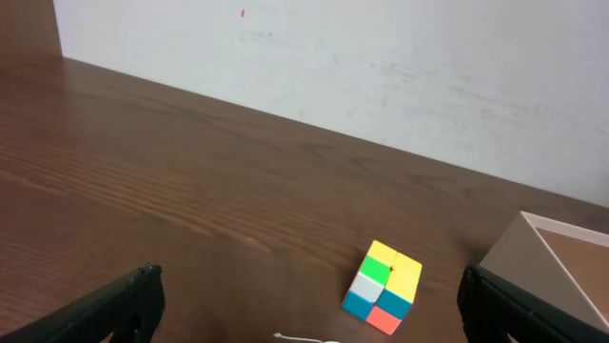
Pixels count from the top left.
**Question:** gripper aperture needed for the cube at 379,298? In cm, please. Roughly is fine. Leave out the unit.
**Answer:** 5

